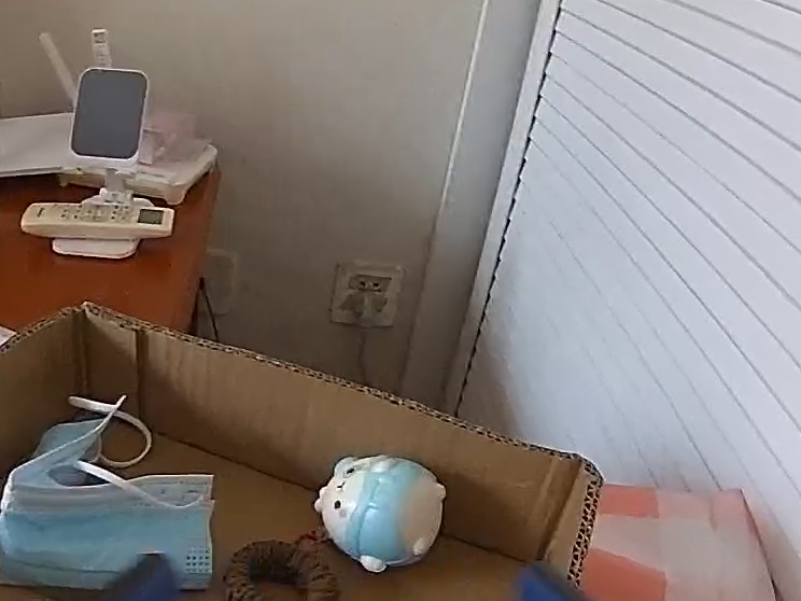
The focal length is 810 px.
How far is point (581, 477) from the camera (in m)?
0.318
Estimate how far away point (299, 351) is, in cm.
107.8
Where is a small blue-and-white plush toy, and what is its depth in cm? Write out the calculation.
Position in the image: (380, 507)
Edge pixels: (331, 481), (433, 540)
Size in pixels = sqrt((433 - 331)^2 + (540 - 481)^2) = 118 px
Actual size ≈ 4.8 cm
Depth = focal length * actual size / size in pixels = 810 * 4.8 / 118 = 32.9 cm
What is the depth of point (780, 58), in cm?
39.6
